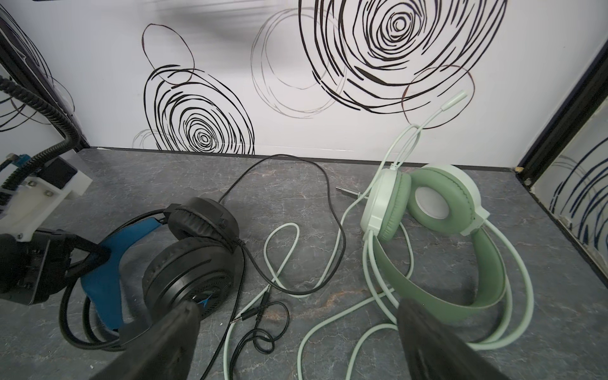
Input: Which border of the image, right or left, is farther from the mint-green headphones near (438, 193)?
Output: Left
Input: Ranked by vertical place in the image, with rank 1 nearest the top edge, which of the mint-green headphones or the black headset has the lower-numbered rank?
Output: The mint-green headphones
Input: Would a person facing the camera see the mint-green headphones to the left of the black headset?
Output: Yes
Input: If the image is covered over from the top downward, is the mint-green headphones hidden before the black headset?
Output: Yes
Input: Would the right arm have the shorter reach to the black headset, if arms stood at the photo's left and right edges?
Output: No
